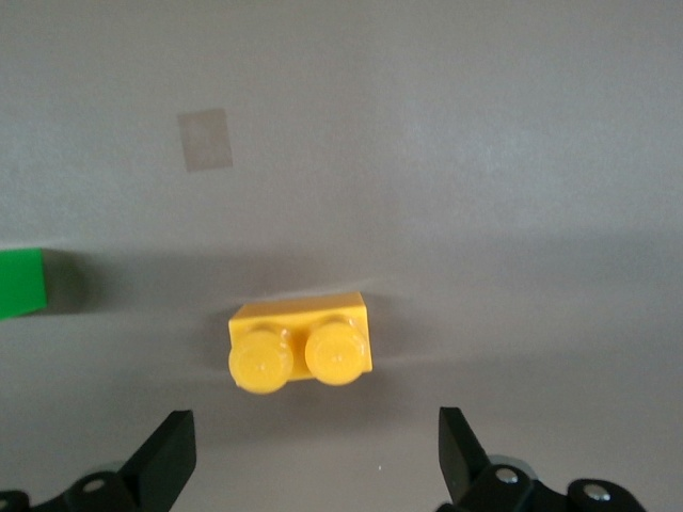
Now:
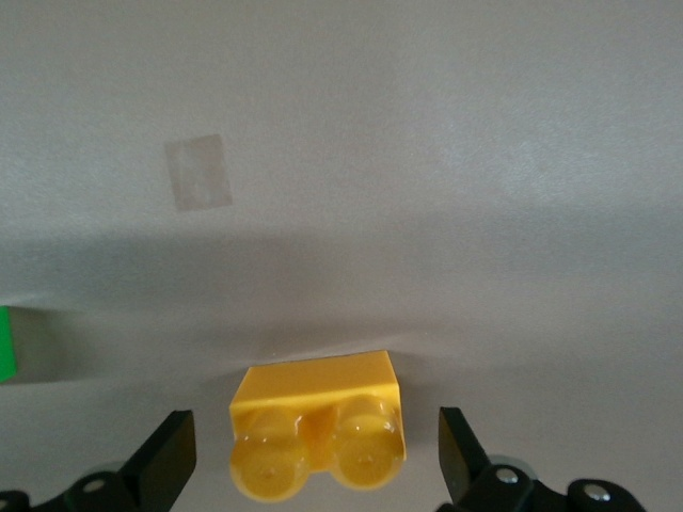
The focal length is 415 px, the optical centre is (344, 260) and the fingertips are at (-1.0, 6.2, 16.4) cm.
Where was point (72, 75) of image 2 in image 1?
[103, 56]
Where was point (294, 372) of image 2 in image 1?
[281, 304]
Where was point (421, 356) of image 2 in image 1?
[388, 297]
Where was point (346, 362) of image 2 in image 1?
[325, 298]
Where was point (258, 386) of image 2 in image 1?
[252, 311]
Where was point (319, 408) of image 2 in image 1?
[301, 325]
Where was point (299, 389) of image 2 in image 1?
[284, 311]
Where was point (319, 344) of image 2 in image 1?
[303, 285]
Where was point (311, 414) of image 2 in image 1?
[294, 329]
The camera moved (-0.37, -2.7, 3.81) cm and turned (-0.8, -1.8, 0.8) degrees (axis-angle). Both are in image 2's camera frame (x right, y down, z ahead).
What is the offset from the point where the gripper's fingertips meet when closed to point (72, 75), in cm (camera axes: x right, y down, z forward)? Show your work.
Same point in image 1: (103, 56)
Lens distortion: small
Corrected for the turn = (103, 56) rotated by (0.8, 1.8, -0.8) degrees = (116, 56)
Disparity in x = 116 - 72 = 44 px
Pixels from centre = 116 - 344 = -228 px
Depth = (focal length × move right - pixels from centre × move ahead) / disparity = (415 × (-0.37) - (-228) × 3.81) / 44 = (-153.55 - (-868.68)) / 44 = 715.13 / 44 = 16.3 cm
Right of the camera ≈ -10.9 cm
Down from the camera ≈ -7.3 cm
Offset = (right, down, depth) - fingertips = (-10.9, -7.3, 16.3) - (-1.0, 6.2, 16.4) = (-9.9, -13.5, -0.1) cm
Between the fingers? no
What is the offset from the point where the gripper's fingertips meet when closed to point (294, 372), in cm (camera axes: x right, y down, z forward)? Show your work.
Same point in image 1: (281, 304)
Lens distortion: small
Corrected for the turn = (281, 304) rotated by (0.8, 1.8, -0.8) degrees = (295, 299)
Disparity in y = 299 - 372 = -73 px
Pixels from centre = 299 - 260 = 39 px
Depth = (focal length × move down - pixels from centre × move ahead) / disparity = (415 × (-2.7) - 39 × 3.81) / (-73) = (-1120.5 - 148.59) / (-73) = -1269.09 / (-73) = 17.4 cm
Right of the camera = (x - centre x) × depth / focal length = (294 - 344) × 17.4 / 415 = -2.1 cm
Down from the camera = (y - centre y) × depth / focal length = (372 - 260) × 17.4 / 415 = 4.7 cm
Offset = (right, down, depth) - fingertips = (-2.1, 4.7, 17.4) - (-1.0, 6.2, 16.4) = (-1.1, -1.5, 1.0) cm
Between the fingers? maybe
